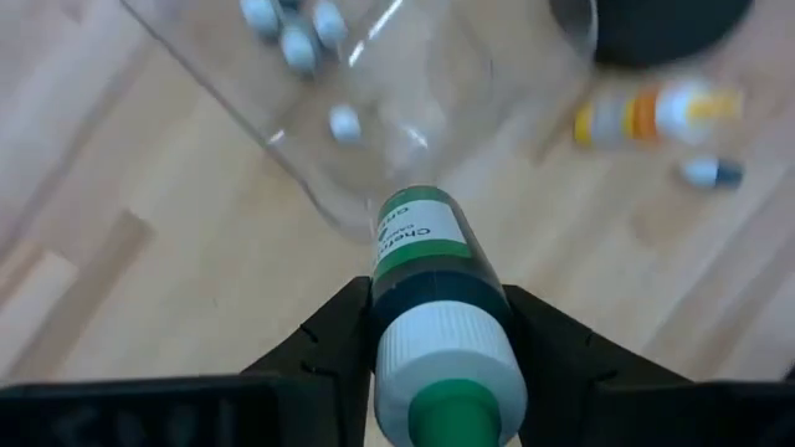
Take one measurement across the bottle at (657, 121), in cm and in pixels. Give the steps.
True size ≈ 3.5 cm
Edge pixels: (657, 85), (658, 142)
Size in pixels = √((658 - 657)² + (142 - 85)²) = 57 px
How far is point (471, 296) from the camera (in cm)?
8.1
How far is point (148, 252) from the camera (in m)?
0.279
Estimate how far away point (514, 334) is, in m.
0.081
